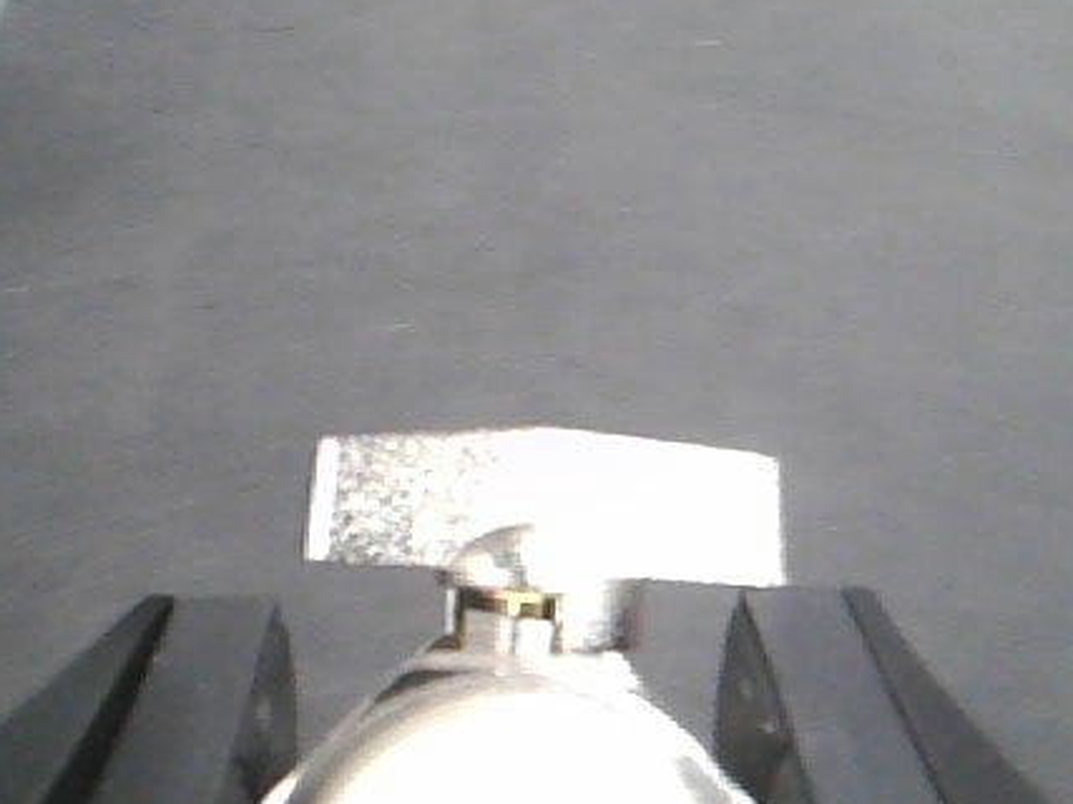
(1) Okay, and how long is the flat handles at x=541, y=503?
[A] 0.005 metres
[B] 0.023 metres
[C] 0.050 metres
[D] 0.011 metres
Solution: [C]
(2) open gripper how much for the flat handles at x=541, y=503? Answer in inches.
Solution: 0.6 inches
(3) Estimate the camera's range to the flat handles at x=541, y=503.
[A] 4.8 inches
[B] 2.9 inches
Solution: [A]
